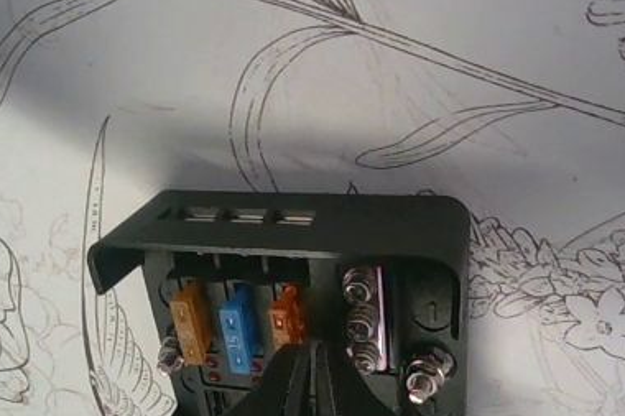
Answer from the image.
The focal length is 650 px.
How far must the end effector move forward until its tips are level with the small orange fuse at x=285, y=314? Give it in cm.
0.8 centimetres
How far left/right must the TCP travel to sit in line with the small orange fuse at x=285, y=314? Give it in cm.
left by 0.3 centimetres
